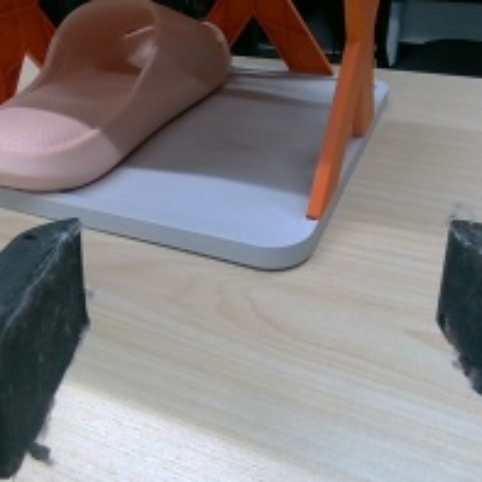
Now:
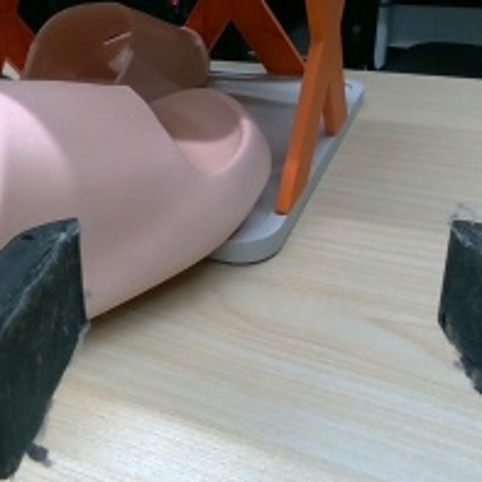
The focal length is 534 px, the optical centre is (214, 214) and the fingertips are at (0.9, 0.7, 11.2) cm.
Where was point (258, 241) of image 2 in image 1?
[288, 246]
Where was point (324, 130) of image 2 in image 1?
[352, 132]
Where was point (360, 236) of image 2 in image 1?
[394, 243]
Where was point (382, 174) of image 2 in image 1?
[412, 179]
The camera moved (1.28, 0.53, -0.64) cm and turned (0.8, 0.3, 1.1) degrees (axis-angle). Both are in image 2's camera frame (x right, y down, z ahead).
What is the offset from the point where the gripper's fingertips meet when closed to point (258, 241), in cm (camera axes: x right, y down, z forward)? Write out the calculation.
Match in image 1: (288, 246)
Lens distortion: small
Without the rotation = (288, 246) rotated by (-0.8, -0.3, -1.1) degrees = (286, 252)
Shift in x = 286 − 258 = 28 px
Pixels from centre = 286 − 214 = 72 px
Depth = (focal length × move right − pixels from centre × move ahead) / shift = (534 × 1.28 − 72 × (-0.64)) / 28 = (683.52 − (-46.08)) / 28 = 729.6 / 28 = 26.1 cm
Right of the camera = (x − centre x) × depth / focal length = (258 − 214) × 26.1 / 534 = 2.2 cm
Down from the camera = (y − centre y) × depth / focal length = (241 − 214) × 26.1 / 534 = 1.3 cm
From the fingertips = (right, down, depth) − fingertips = (2.2, 1.3, 26.1) − (0.9, 0.7, 11.2) = (1.3, 0.6, 14.9) cm
Between the fingers? no
